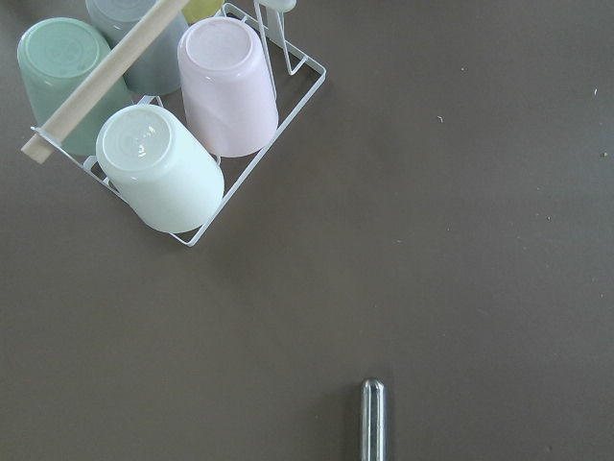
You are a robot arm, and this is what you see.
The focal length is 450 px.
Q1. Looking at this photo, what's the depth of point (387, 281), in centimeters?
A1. about 43.5cm

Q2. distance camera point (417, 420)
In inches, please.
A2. about 16.3in

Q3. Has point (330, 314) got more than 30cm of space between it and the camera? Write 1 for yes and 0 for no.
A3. 1

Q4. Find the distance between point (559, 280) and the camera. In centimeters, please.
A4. about 44.1cm

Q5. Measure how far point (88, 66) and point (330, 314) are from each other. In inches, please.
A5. about 11.2in

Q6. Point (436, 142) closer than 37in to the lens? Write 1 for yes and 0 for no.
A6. 1

